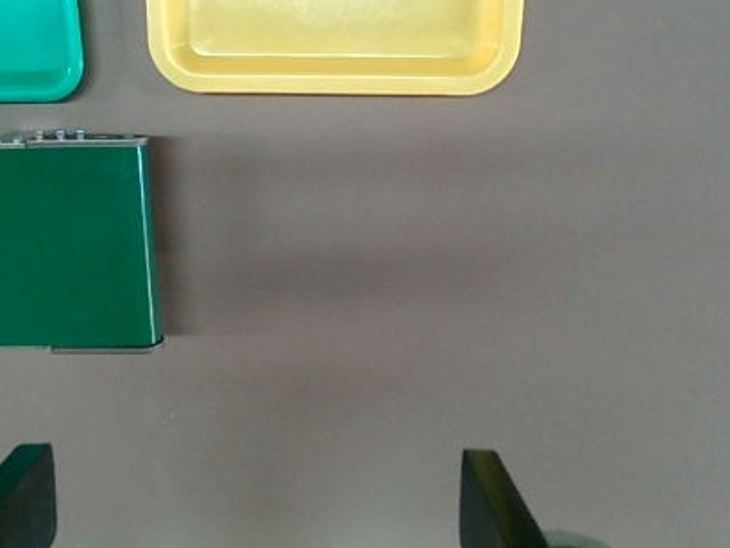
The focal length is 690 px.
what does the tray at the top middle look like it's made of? It looks like smooth, shiny plastic.
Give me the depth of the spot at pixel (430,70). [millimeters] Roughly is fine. 504
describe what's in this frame A grey surface with a yellow tray and part of a green tray at the top, a dark green box-like object with metal edges on the left, and two dark gripper fingers at the bottom.
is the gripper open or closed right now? open, jaws apart
